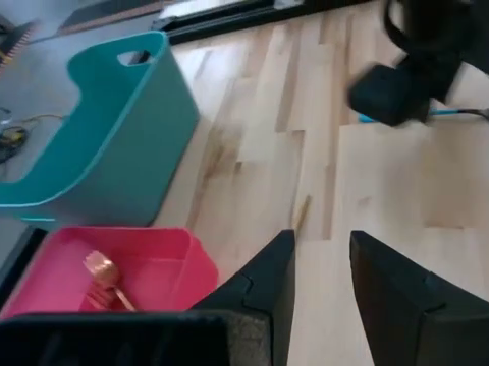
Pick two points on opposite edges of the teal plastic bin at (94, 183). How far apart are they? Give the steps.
Real size ~ 24.7 cm
Edge pixels: (37, 225), (176, 65)
Size in pixels = sqrt((176 - 37)**2 + (225 - 65)**2) = 212 px
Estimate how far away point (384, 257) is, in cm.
8.3
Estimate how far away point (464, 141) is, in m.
0.348
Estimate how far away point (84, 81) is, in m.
0.489
